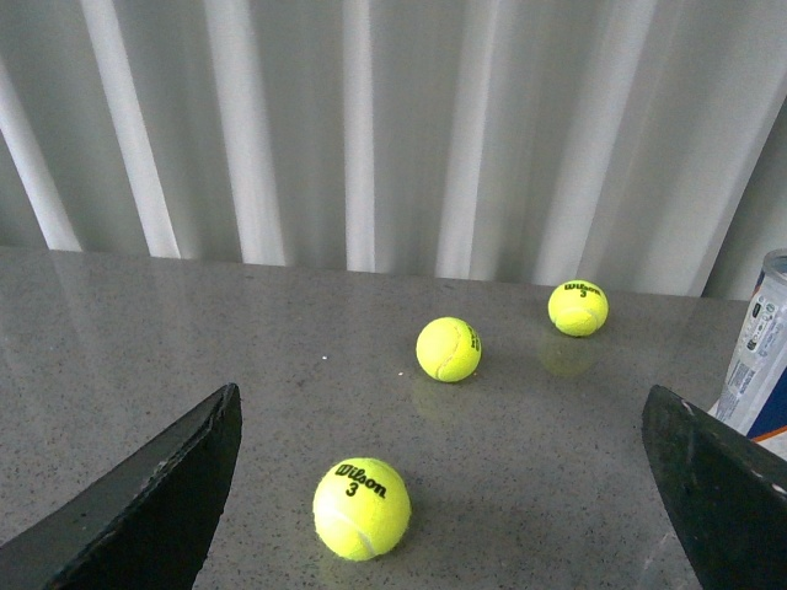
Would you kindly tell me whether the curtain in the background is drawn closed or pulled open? The curtain is drawn closed.
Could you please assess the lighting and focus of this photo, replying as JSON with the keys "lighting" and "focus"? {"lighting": "even and soft", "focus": "sharp"}
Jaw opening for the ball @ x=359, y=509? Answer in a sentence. A gripper closing on the ball @ x=359, y=509 needs an opening of about 6.8 centimetres.
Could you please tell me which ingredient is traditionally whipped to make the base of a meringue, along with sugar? Egg whites
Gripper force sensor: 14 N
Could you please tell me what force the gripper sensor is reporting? 14 N
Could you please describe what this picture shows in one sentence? Three yellow-green tennis balls sit on a dark speckled surface in front of a pale grey curtain, with part of a silver and blue can at the right and two dark gripper fingers in the foreground.
